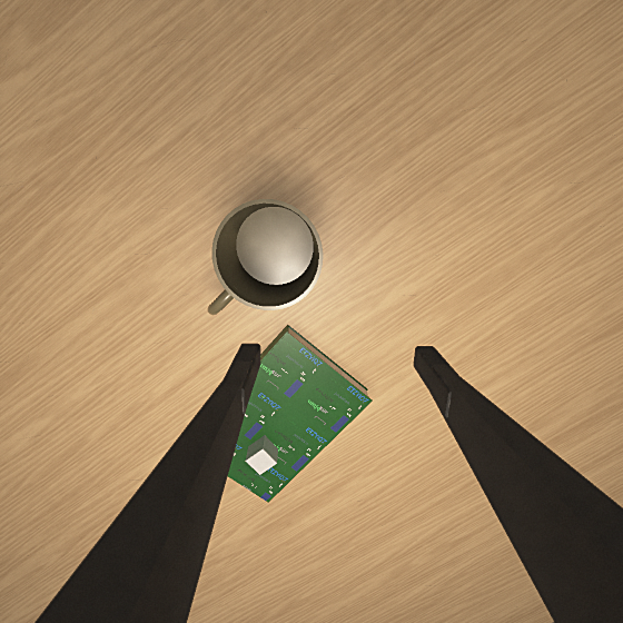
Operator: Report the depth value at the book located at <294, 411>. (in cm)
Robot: 36.2cm
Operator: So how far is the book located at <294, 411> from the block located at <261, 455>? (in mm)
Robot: 56mm
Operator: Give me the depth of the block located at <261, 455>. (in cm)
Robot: 34.8cm
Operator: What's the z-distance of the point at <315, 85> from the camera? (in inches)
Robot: 11.7in
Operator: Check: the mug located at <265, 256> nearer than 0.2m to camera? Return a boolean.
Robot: False
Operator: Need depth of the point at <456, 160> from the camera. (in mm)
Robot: 321mm
